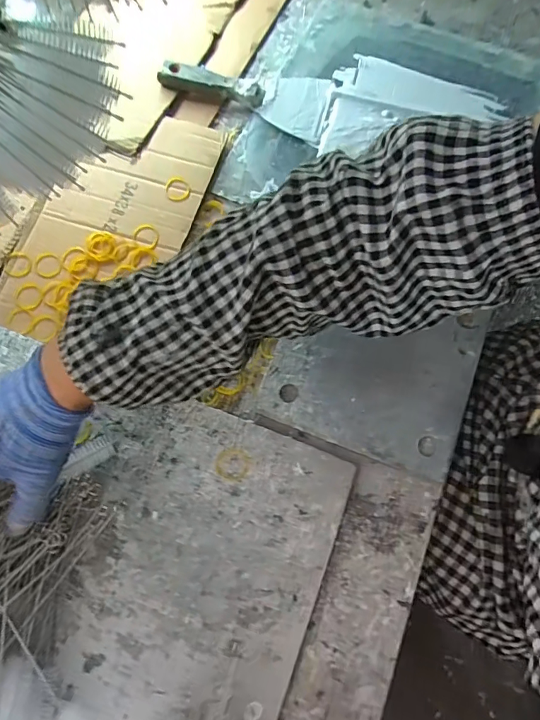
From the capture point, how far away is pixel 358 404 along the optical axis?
436 millimetres

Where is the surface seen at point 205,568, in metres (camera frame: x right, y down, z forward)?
(-0.056, 0.181, 0.388)

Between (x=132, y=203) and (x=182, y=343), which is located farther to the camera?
(x=132, y=203)

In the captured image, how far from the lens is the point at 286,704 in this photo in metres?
0.368

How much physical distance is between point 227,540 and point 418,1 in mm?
707

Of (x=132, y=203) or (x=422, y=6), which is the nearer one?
(x=132, y=203)

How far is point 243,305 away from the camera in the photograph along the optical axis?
0.925ft

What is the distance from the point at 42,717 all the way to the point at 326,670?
229 millimetres

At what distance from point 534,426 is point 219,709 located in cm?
37.8

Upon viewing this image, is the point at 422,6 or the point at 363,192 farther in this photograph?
the point at 422,6

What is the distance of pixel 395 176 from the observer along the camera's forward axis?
25.4 cm

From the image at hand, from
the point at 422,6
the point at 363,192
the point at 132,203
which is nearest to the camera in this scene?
the point at 363,192

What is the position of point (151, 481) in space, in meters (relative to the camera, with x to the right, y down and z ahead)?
(-0.108, 0.111, 0.410)

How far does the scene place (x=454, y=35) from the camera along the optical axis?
57.1cm

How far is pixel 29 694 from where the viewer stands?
1.163 ft

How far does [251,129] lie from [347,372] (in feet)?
1.037

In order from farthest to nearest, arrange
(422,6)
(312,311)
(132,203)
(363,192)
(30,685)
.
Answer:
(422,6) → (132,203) → (30,685) → (312,311) → (363,192)

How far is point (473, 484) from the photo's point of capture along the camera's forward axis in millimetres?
464

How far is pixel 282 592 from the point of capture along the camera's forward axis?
38.2 cm

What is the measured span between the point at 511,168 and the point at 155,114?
442 millimetres

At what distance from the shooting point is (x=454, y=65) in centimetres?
56.5

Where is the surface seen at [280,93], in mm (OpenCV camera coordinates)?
(13, -322, 542)

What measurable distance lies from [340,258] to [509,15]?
546 mm
